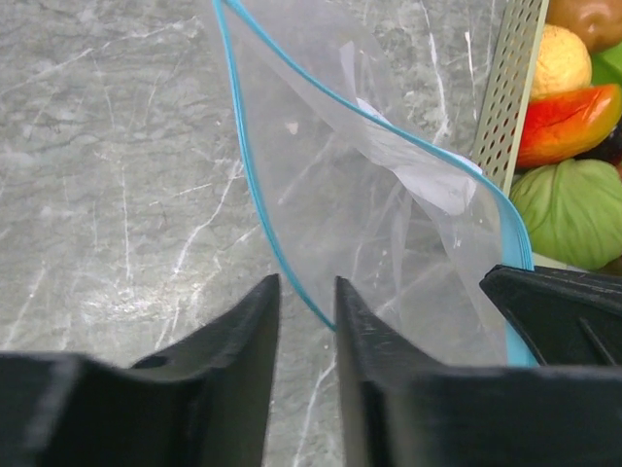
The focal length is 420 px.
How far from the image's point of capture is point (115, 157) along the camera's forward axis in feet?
1.109

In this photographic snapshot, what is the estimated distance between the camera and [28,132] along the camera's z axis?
0.329 metres

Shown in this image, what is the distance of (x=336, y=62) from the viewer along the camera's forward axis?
0.385m

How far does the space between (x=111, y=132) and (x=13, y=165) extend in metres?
0.075

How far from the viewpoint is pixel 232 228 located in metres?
0.348

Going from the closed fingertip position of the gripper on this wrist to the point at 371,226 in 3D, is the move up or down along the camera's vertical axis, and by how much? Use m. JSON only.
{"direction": "up", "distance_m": 0.025}

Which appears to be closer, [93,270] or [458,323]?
[93,270]

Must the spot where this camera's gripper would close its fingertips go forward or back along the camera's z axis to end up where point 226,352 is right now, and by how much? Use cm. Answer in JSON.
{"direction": "back", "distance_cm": 6.8}

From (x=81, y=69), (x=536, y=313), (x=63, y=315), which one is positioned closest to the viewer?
(x=536, y=313)

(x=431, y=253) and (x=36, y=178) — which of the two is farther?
(x=431, y=253)

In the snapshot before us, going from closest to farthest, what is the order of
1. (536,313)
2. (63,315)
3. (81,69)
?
(536,313), (63,315), (81,69)

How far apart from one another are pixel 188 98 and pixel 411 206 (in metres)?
0.215

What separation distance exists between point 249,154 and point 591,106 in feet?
0.877

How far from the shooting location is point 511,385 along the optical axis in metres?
0.032

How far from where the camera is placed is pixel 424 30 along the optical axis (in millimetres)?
404

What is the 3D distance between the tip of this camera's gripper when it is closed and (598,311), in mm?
102

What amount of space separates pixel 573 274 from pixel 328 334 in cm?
22.6

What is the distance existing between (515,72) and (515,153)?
90mm

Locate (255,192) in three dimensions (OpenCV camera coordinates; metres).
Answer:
(-0.046, -0.034, 0.350)

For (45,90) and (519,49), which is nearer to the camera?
(45,90)

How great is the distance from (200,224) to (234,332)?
26.3 cm

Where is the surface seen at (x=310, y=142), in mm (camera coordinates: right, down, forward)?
(0, -80, 369)

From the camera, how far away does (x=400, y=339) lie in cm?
9.0

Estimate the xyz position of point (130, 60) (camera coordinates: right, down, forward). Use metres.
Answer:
(-0.148, -0.142, 0.349)

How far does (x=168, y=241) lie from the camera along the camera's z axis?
33.8 centimetres

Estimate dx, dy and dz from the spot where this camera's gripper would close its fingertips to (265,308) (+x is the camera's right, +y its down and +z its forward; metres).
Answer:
(-0.011, 0.002, -0.035)

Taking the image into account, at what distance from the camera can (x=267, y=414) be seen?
123 mm
